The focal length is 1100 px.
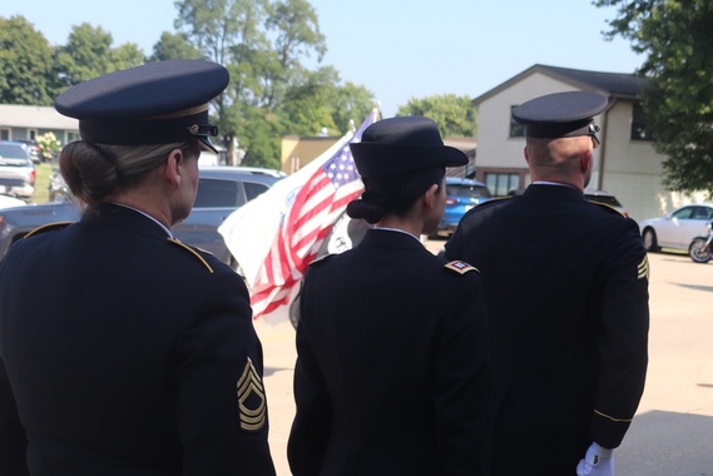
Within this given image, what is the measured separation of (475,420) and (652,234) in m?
30.4

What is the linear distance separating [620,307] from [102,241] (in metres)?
1.70

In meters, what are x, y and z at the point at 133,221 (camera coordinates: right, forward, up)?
(-0.44, 2.22, 0.03)

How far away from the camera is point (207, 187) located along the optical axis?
1483 centimetres

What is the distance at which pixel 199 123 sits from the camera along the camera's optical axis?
232 centimetres

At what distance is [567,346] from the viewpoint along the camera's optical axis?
3.35m

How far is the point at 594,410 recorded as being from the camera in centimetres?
331

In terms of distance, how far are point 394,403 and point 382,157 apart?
0.65 metres

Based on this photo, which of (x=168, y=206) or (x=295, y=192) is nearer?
(x=168, y=206)

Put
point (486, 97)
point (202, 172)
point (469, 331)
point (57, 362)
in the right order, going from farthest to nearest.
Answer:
1. point (486, 97)
2. point (202, 172)
3. point (469, 331)
4. point (57, 362)

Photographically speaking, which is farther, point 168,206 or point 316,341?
point 316,341

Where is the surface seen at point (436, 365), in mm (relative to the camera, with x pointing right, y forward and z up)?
(200, 2741, -318)

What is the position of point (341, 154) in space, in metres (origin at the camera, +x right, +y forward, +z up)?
(-0.12, 9.55, 0.71)

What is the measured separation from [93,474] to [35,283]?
0.40m

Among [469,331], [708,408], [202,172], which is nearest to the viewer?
[469,331]

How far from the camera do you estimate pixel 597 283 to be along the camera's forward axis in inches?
132

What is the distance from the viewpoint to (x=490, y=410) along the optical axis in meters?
2.78

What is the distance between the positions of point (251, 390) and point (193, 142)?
1.75 feet

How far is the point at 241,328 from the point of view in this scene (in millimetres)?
2166

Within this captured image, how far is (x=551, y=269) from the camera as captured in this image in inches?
132

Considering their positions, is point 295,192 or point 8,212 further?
point 8,212

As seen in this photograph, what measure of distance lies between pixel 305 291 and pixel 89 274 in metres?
0.95

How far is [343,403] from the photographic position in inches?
114
